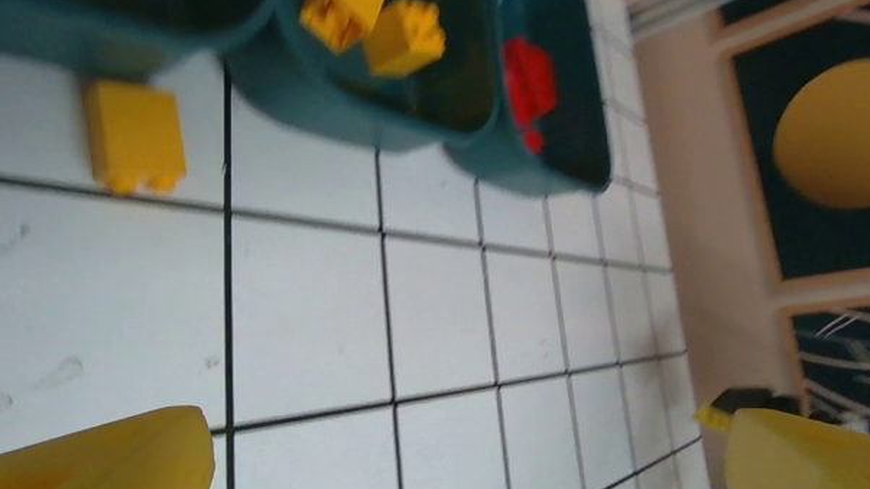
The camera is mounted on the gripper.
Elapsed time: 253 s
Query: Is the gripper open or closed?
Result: The gripper is open.
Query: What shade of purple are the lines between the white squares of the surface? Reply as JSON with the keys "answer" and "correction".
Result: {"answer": null, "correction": "The lines are not purple; they are dark, close to black."}
Query: Is the gripper to the left of the loose yellow brick seen at x=133, y=135 in the image? Return a boolean.
Result: false
Query: How much approach distance remains between the fingertips and the loose yellow brick seen at x=133, y=135?
Result: around 0.155 m
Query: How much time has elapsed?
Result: The elapsed time is 253 s.
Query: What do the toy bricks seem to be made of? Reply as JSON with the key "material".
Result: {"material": "plastic"}
